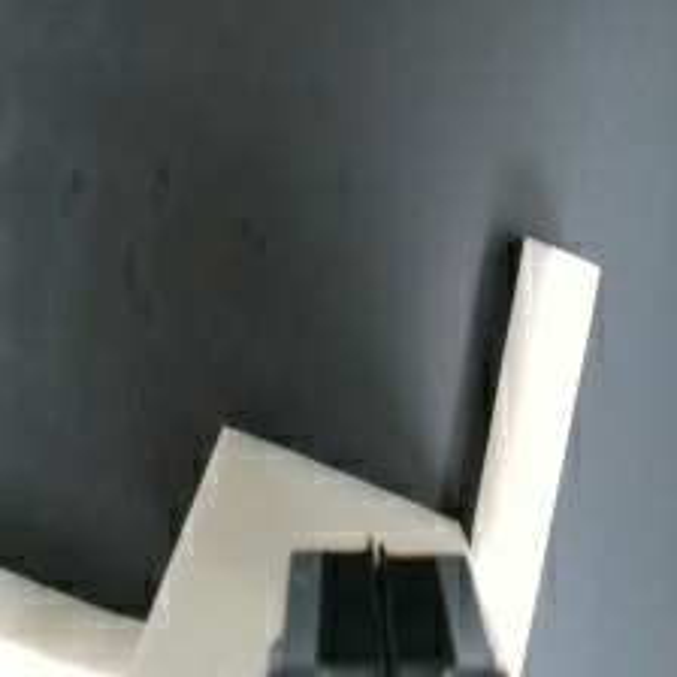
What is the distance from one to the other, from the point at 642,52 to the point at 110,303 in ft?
0.830

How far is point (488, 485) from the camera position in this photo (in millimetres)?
229

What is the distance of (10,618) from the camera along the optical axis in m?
0.216

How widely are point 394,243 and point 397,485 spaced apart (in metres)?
0.067

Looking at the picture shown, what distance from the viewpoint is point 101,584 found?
0.237 meters

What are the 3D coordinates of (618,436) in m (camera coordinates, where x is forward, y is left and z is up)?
(0.237, -0.136, -0.029)

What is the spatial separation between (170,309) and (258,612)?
108 millimetres

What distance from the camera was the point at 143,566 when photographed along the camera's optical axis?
0.776 feet

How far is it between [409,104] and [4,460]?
0.214 metres

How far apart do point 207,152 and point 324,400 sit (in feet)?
0.278

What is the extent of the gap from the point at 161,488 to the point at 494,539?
6.20 inches

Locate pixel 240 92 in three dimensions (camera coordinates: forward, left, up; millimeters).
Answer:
(215, 46, 61)

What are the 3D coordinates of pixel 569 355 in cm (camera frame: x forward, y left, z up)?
(20.2, -9.6, -0.5)

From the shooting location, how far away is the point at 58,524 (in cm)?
23.3

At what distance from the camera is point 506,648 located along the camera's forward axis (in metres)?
0.216

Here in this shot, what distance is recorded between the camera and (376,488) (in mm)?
235

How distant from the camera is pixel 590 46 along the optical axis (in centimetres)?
21.7

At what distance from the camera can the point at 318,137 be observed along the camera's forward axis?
0.218 m
